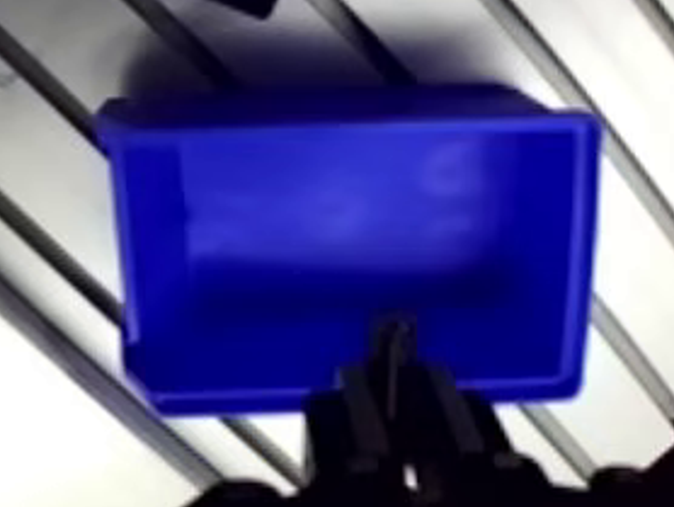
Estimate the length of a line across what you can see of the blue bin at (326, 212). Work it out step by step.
Real size ~ 16.9 cm
Edge pixels: (123, 258), (593, 236)
Size in pixels = sqrt((593 - 123)**2 + (258 - 236)**2) = 471 px
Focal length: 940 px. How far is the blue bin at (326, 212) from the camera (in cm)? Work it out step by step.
Distance from the camera = focal length * real size / size in pixels = 940 * 16.9 / 471 = 33.7 cm
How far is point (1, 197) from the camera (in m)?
0.381
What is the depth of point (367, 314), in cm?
37.5
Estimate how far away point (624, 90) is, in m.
0.346
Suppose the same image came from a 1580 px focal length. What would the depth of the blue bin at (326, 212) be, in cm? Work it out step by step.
Distance from the camera = focal length * real size / size in pixels = 1580 * 16.9 / 471 = 56.7 cm
